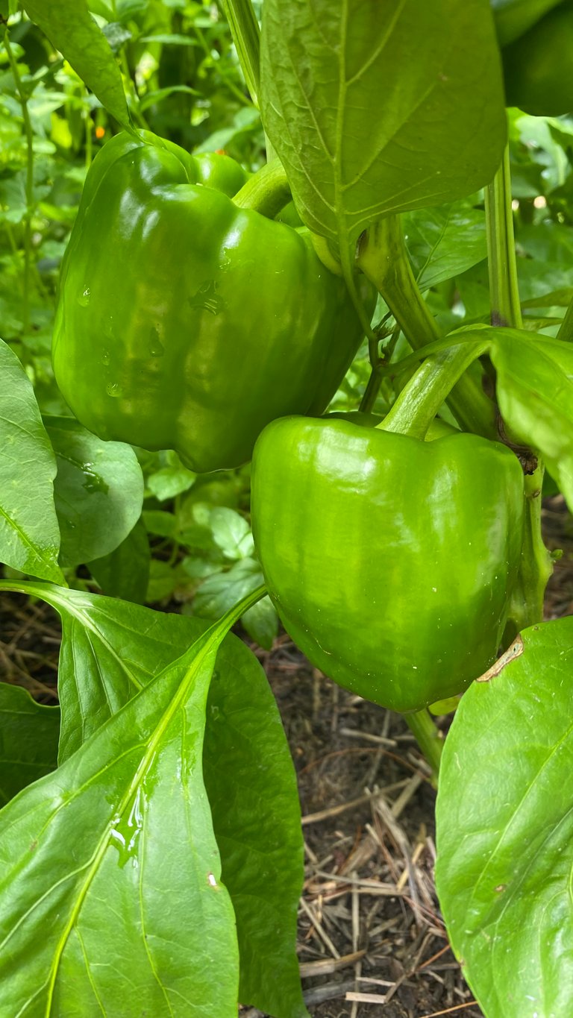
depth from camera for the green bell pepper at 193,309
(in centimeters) In camera coordinates, the green bell pepper at 193,309 has a depth of 30.0 cm.
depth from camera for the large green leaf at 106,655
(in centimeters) In camera coordinates, the large green leaf at 106,655 has a depth of 33.5 cm.
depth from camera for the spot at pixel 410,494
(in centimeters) In camera coordinates, the spot at pixel 410,494 has a depth of 27.1 cm.
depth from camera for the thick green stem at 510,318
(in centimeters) In camera coordinates, the thick green stem at 510,318 has a depth of 31.2 cm.
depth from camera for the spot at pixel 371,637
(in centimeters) In camera coordinates, the spot at pixel 371,637 has a depth of 27.9 cm.
